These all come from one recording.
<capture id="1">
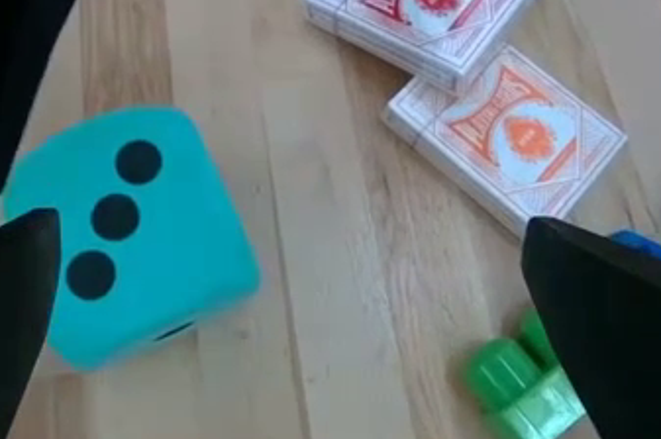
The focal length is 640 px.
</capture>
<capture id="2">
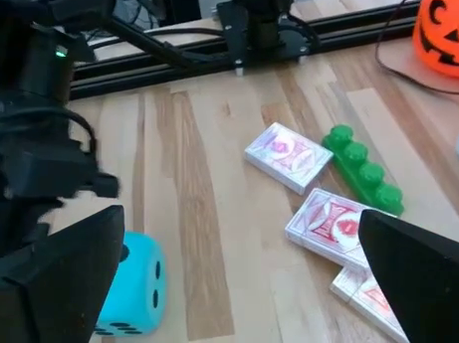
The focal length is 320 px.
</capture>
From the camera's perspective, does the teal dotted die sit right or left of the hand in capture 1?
left
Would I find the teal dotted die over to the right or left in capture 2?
left
